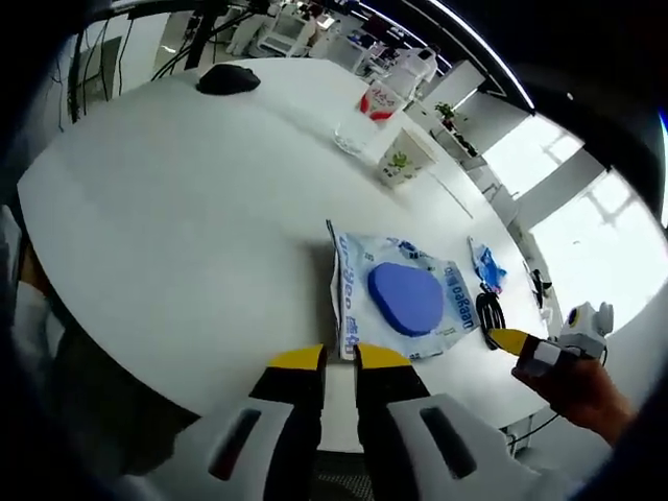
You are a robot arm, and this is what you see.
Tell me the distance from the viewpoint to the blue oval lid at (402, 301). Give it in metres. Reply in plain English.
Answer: That's 0.194 m.
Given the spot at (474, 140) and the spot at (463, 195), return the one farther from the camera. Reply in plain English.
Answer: The spot at (474, 140) is further.
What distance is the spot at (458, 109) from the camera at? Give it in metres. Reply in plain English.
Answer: The spot at (458, 109) sits about 4.929 m away.
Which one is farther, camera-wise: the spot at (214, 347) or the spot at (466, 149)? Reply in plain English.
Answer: That would be the spot at (466, 149).
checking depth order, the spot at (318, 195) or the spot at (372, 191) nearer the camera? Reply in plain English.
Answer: It's the spot at (318, 195).
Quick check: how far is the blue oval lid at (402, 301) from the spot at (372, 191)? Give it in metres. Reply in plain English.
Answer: That's roughly 0.153 m.
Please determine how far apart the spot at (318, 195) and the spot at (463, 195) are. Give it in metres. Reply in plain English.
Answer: About 0.636 m apart.
